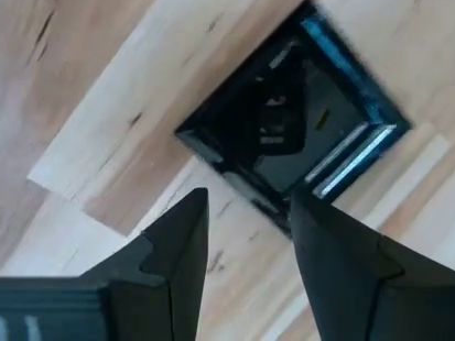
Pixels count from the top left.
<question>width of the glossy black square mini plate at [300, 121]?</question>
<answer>The glossy black square mini plate at [300, 121]: about 2.3 inches.</answer>
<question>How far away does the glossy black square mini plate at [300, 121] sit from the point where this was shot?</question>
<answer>That's 4.8 inches.</answer>
